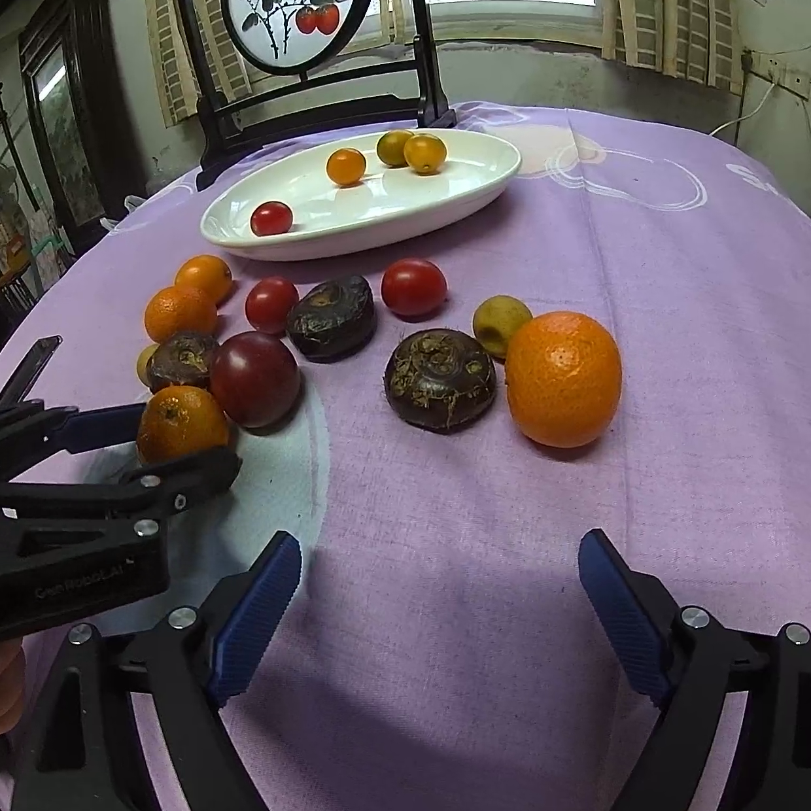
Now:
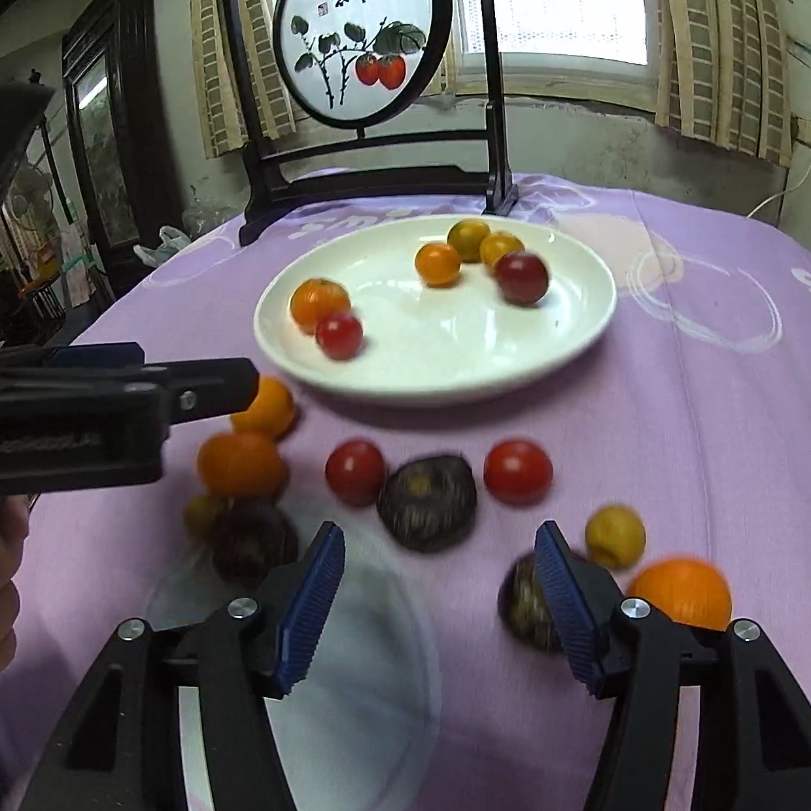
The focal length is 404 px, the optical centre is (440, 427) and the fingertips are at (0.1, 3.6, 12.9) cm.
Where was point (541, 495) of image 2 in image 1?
[437, 307]
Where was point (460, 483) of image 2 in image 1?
[355, 292]
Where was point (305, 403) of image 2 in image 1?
[242, 279]
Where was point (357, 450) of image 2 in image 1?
[272, 284]
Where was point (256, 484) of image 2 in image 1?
[195, 323]
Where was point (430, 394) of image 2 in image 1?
[333, 232]
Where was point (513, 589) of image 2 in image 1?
[393, 364]
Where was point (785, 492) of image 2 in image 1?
[704, 309]
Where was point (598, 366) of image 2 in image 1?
[507, 222]
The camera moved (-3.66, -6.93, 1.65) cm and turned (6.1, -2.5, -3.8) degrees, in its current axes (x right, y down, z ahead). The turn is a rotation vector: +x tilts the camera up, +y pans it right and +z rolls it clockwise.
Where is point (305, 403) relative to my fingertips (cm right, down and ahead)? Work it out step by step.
In image 1: (242, 279)
Lens distortion: too large to triangulate
Depth: about 23.9 cm
Right of the camera: about -8.4 cm
Down from the camera: about -1.5 cm
Offset = (right, down, depth) - fingertips = (-8.4, -1.5, 23.9) - (0.1, 3.6, 12.9) = (-8.5, -5.1, 11.0) cm
Between the fingers? no
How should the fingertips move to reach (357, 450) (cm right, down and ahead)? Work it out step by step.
In image 1: (272, 284)
Lens distortion: too large to triangulate
Depth: about 17.9 cm
Right of the camera = (x - centre x) * depth / focal length = (357 - 440) * 17.9 / 404 = -3.7 cm
Down from the camera = (y - centre y) * depth / focal length = (450 - 427) * 17.9 / 404 = 1.0 cm
Offset = (right, down, depth) - fingertips = (-3.7, 1.0, 17.9) - (0.1, 3.6, 12.9) = (-3.8, -2.6, 5.0) cm
Between the fingers? no
